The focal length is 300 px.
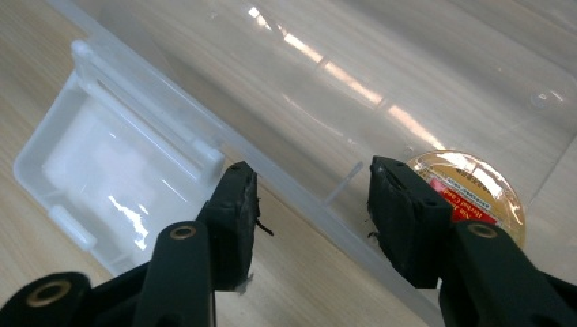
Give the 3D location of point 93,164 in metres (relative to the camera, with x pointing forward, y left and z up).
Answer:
(0.182, 0.121, -0.001)

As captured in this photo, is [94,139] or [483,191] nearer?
[483,191]

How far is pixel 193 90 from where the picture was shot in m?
0.195

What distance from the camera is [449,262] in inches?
2.78

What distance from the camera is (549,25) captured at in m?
0.193

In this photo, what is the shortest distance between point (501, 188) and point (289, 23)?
160mm

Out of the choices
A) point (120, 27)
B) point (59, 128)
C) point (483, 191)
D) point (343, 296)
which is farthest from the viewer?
point (120, 27)

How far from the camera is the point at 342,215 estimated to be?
0.172m

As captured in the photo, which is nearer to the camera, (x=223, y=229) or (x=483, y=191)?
(x=223, y=229)

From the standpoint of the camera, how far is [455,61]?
0.191 meters

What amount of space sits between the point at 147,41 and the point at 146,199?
111 millimetres

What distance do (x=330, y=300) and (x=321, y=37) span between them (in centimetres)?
16.4

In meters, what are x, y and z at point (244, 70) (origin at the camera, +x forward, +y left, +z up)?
(0.197, 0.029, 0.062)

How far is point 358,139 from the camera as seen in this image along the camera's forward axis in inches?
7.16

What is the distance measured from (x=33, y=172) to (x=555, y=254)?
0.311m

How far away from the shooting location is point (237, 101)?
192mm

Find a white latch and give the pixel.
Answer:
(120, 169)

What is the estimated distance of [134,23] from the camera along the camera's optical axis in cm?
20.9
